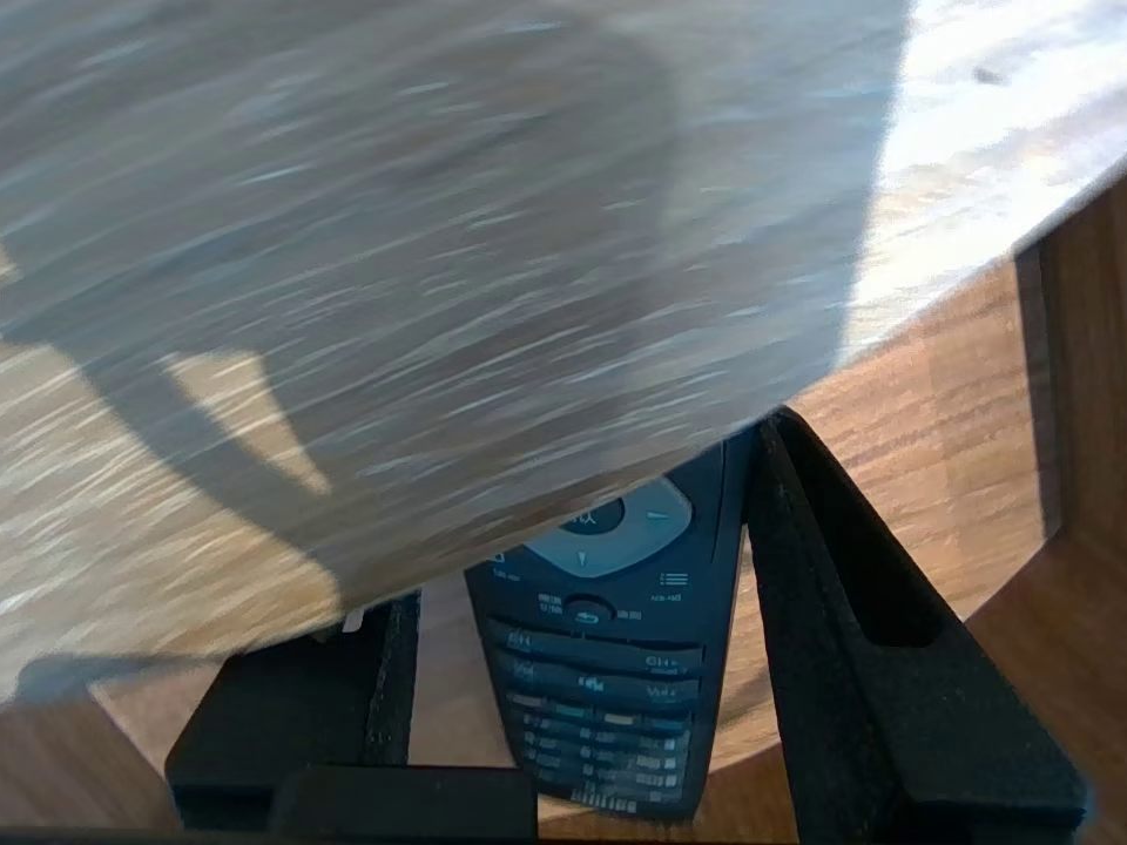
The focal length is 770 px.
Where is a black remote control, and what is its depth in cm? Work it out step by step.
Pixel: (599, 600)
Edge pixels: (470, 599), (729, 628)
Apparent size = sqrt((729 - 470)^2 + (628 - 599)^2) = 261 px
Real size: about 4.4 cm
Distance = focal length * real size / apparent size = 770 * 4.4 / 261 = 13.0 cm
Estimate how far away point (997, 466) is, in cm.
17.9
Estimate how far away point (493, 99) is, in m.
0.07
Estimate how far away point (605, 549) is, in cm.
12.1
